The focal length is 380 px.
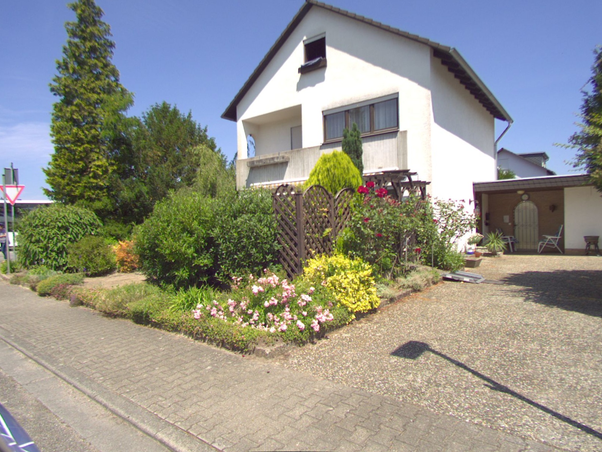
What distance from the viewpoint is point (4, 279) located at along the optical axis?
10.1m

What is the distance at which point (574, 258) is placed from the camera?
12324 millimetres

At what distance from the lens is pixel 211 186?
16.0 m

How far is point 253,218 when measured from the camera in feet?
20.5

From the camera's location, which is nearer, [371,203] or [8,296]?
[371,203]

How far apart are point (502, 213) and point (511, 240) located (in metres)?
1.26

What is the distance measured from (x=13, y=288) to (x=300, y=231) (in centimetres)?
789

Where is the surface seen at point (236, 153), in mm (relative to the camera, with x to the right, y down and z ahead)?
(-2838, -3083, 16491)

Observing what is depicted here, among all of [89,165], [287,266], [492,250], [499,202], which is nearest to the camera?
[287,266]

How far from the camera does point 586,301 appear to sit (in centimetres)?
620

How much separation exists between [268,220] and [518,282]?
5766 mm

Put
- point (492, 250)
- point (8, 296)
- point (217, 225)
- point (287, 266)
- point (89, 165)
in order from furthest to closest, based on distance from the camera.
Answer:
point (89, 165) → point (492, 250) → point (8, 296) → point (217, 225) → point (287, 266)

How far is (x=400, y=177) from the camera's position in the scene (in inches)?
351

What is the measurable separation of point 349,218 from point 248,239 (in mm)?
1859

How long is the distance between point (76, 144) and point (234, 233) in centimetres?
1448

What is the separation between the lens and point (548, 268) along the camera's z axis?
1023cm

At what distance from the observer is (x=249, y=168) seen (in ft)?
48.8

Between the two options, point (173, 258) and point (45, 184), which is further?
point (45, 184)

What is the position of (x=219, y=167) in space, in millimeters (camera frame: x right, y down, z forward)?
(-3639, -2544, 16660)

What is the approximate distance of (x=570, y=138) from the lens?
6744 millimetres

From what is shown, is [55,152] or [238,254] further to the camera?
[55,152]

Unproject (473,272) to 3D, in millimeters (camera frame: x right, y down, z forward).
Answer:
(4546, 1199, 10010)

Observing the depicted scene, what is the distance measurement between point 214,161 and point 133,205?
4.50m
